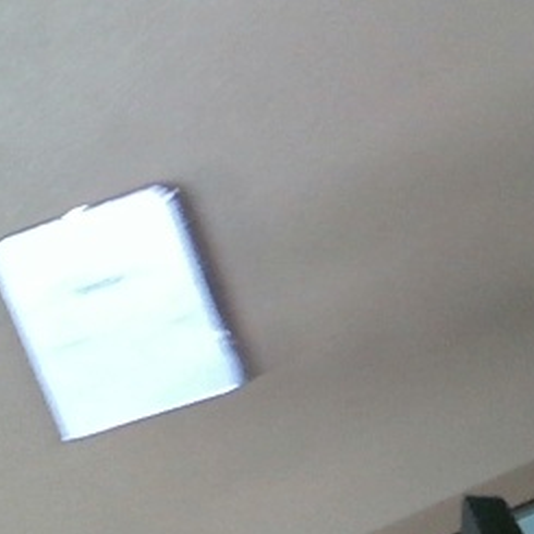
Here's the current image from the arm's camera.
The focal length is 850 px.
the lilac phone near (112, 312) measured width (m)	0.079
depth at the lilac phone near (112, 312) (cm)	33.4
